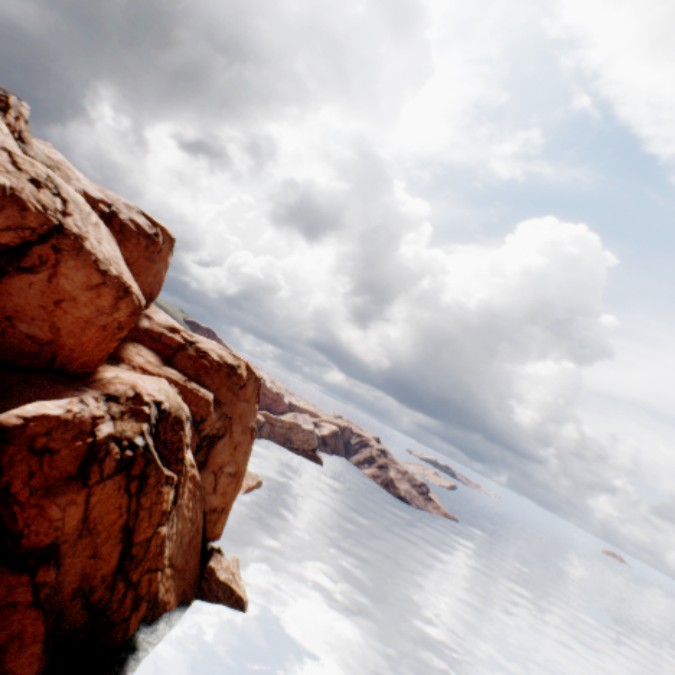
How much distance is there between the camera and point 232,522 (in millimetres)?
61673

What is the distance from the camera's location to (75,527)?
25.8 meters

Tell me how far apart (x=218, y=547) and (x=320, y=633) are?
41.9 feet

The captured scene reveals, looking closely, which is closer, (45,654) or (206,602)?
(45,654)

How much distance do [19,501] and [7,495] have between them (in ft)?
2.11

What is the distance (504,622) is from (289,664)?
5373 cm

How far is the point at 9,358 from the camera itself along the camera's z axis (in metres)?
28.7

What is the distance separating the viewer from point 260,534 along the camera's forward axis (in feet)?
206

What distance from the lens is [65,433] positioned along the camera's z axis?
25.5m

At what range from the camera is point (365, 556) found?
7676cm

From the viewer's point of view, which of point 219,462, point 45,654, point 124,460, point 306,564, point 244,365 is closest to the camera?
point 45,654

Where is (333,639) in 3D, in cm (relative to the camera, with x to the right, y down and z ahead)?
(-73, 2906, 4835)

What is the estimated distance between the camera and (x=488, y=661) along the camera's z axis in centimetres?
6335

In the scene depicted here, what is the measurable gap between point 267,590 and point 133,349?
28.5m

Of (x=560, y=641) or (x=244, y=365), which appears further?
(x=560, y=641)

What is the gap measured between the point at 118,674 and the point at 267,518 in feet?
131

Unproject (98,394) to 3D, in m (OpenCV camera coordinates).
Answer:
(-15.87, 3.68, 29.67)

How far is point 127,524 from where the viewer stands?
29461 mm

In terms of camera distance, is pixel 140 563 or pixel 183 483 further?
pixel 183 483

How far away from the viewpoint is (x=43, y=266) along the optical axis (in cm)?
2871

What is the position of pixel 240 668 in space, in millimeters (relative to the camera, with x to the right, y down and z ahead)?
(-7627, 24732, 37061)

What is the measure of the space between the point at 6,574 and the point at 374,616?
45.2m

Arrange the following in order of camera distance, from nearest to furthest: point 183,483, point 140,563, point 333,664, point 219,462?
point 140,563, point 183,483, point 333,664, point 219,462
